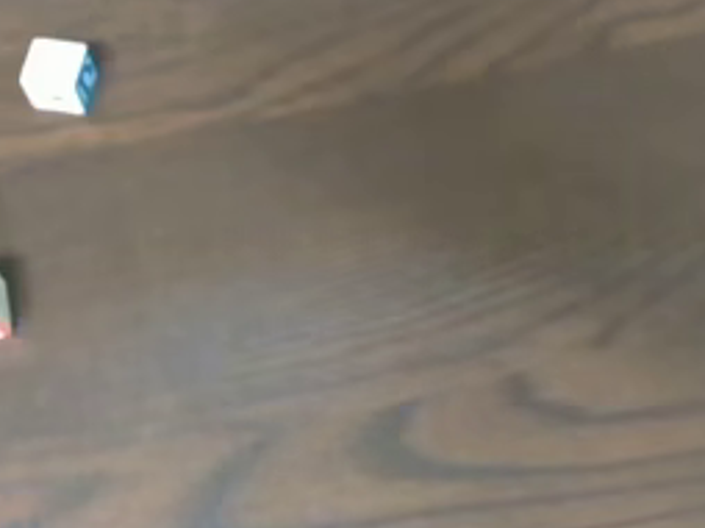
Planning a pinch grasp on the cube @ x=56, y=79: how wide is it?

1.6 in

